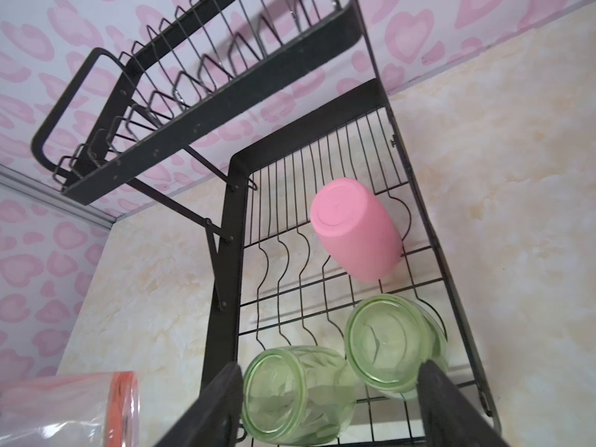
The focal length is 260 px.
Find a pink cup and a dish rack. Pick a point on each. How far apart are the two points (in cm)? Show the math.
Pink cup: pixel (350, 219), depth ≈ 22.5 cm
Dish rack: pixel (314, 145), depth ≈ 46.5 cm
Gap in the image plane ≈ 14.0 cm
Depth gap = 46.5 - 22.5 = 24.0 cm
Distance = √(gap in the image plane² + depth gap²) = √(14.0² + 24.0²) = 27.8 cm
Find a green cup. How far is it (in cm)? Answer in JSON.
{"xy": [394, 336], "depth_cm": 18.6}
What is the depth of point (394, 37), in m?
0.406
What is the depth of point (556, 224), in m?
0.265
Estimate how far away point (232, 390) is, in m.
0.085
